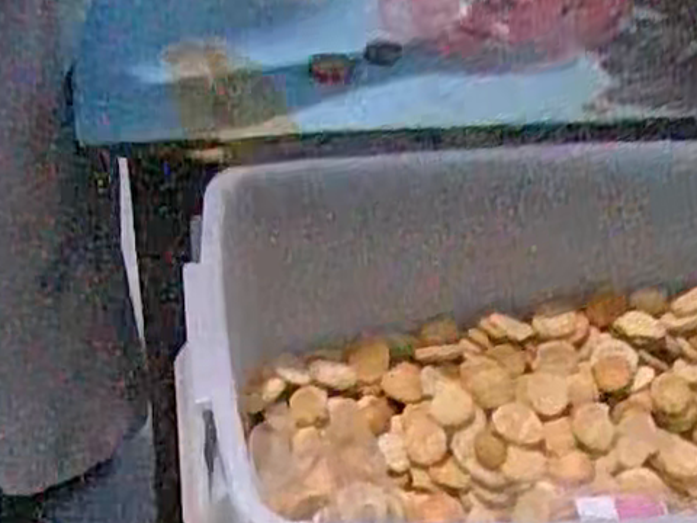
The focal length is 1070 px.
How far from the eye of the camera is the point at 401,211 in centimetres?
79.9

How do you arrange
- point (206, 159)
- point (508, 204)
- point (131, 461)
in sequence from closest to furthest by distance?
1. point (206, 159)
2. point (508, 204)
3. point (131, 461)

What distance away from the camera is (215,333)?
0.706m

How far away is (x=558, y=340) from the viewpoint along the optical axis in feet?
2.715

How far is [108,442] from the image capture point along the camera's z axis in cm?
102.8

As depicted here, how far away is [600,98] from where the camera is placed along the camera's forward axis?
0.806m

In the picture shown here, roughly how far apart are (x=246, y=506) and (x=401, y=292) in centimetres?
36.0

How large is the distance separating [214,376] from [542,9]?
409mm

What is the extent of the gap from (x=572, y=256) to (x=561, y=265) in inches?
0.44

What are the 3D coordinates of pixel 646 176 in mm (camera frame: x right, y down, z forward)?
(222, -62, 815)

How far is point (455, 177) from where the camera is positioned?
78.7 centimetres

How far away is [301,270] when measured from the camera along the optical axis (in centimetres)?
82.2

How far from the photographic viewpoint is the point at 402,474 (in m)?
0.785

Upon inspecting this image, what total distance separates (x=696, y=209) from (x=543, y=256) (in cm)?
11.8

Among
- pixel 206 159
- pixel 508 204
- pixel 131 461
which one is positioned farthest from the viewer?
pixel 131 461

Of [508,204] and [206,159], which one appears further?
[508,204]

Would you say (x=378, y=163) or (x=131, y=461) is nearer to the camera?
(x=378, y=163)

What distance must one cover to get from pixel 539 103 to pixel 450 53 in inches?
4.07

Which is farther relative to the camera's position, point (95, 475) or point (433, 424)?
point (95, 475)

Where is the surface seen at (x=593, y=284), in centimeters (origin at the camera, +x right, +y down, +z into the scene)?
(19.1, 1.8, 84.6)

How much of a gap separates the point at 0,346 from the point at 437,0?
1.588ft

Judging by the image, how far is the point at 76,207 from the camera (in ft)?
2.691

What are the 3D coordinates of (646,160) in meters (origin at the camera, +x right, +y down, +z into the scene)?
(0.221, -0.074, 0.812)
